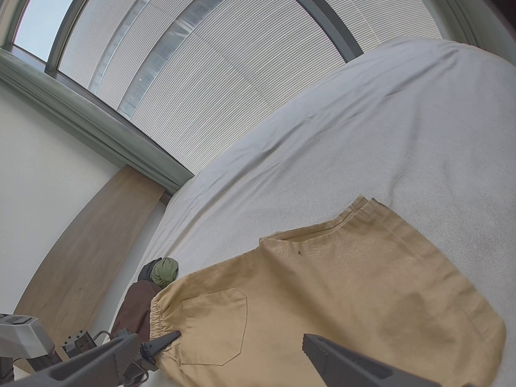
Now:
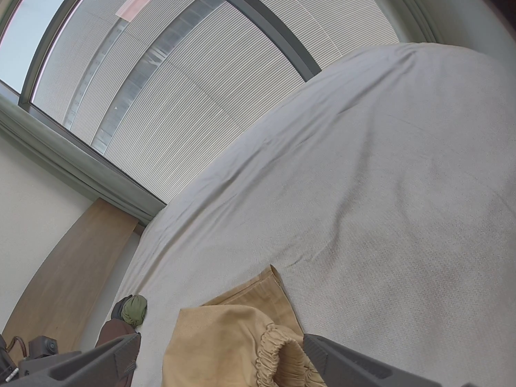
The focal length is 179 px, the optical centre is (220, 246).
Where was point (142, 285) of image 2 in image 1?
[172, 248]
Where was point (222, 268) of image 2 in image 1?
[269, 229]
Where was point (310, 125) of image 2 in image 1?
[357, 104]
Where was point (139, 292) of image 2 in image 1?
[169, 255]
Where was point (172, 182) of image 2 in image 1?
[202, 152]
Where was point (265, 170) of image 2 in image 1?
[311, 141]
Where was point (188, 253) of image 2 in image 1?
[226, 217]
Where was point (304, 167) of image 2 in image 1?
[354, 141]
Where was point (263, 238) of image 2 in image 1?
[314, 202]
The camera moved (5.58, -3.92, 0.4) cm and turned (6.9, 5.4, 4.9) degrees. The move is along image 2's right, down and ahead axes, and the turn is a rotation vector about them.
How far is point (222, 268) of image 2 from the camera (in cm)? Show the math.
Same point in image 1: (269, 229)
Lens distortion: small
Without the rotation = (269, 229) rotated by (-6.9, -5.4, -4.9) degrees = (250, 247)
Disparity in x = 250 - 222 = 28 px
Pixels from centre = 250 - 220 = 30 px
Depth = (focal length * move right - pixels from centre * move ahead) / disparity = (179 * 5.58 - 30 * 0.4) / 28 = (998.82 - 12) / 28 = 986.82 / 28 = 35.2 cm
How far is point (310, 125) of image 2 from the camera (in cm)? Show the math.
Same point in image 1: (357, 104)
Lens distortion: too large to triangulate
Estimated depth ≈ 39.0 cm
